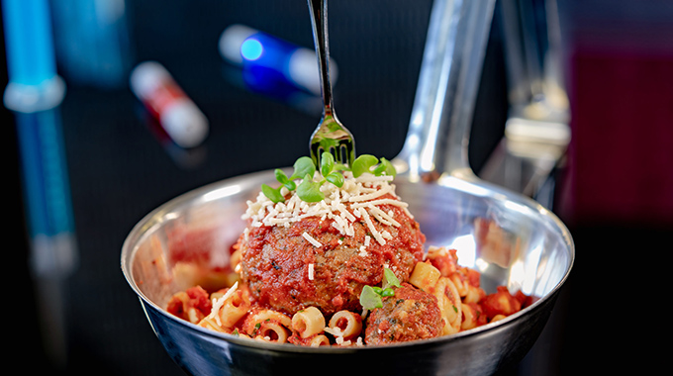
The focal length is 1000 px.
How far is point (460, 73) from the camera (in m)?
0.51
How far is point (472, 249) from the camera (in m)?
0.48
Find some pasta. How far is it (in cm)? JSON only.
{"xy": [341, 274], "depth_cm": 40.7}
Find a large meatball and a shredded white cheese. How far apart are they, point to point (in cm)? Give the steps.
Large meatball: at (327, 260), depth ≈ 41.0 cm
Shredded white cheese: at (336, 208), depth ≈ 41.1 cm
Difference across the image ≈ 2.2 cm
Depth difference = 41.1 − 41.0 = 0.1 cm
Total distance = √(difference across the image² + depth difference²) = √(2.2² + 0.1²) = 2.2 cm
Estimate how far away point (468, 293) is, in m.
0.45
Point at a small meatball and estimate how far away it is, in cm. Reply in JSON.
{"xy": [405, 318], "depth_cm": 38.6}
